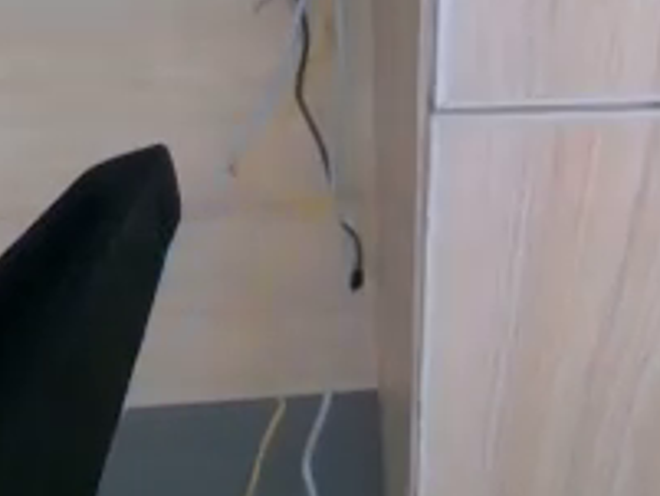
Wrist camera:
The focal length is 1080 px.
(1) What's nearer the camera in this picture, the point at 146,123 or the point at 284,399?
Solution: The point at 146,123
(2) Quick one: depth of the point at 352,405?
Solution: 49.6 inches
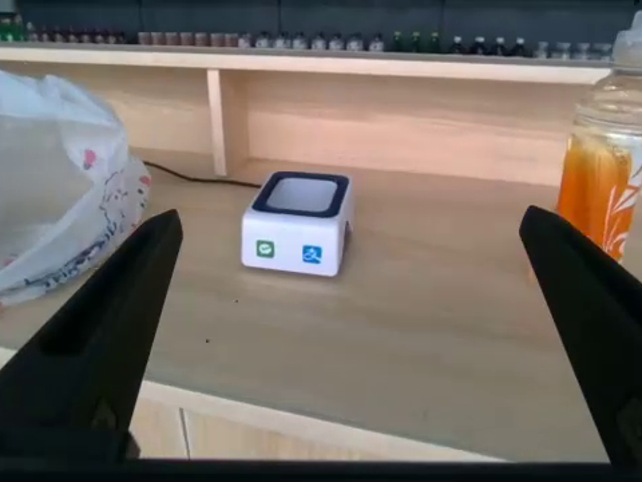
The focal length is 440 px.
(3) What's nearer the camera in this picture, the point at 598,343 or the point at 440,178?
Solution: The point at 598,343
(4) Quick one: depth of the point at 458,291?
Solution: 14.0 inches
